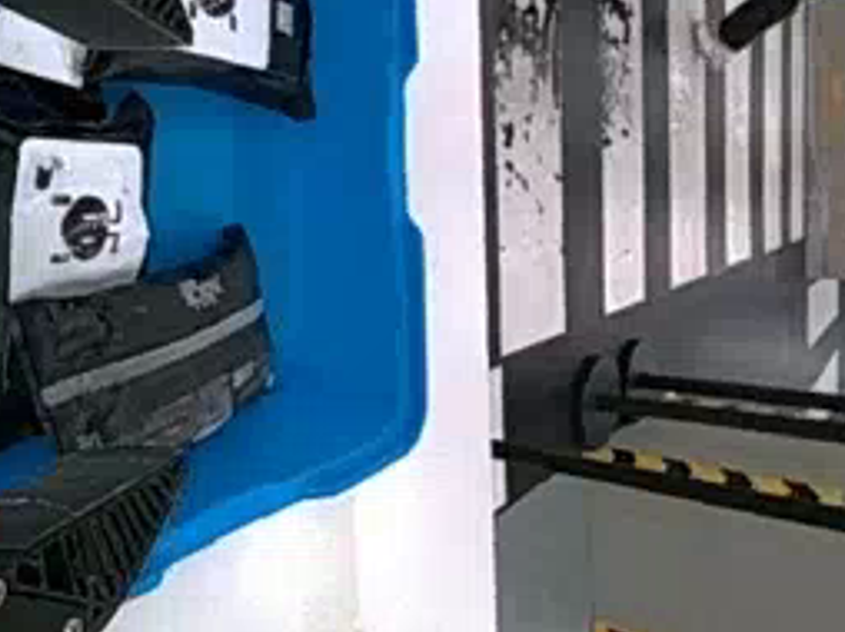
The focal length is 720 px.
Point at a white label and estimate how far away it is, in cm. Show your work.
Position in the image: (78, 214)
Endpoints: (79, 141), (79, 294)
Size in the image = 294 - 141 = 153 px
Physical size: about 5.7 cm
Depth = focal length * physical size / size in the image = 720 * 5.7 / 153 = 26.8 cm
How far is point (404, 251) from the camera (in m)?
0.38
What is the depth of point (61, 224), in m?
0.26
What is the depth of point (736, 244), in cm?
420.1
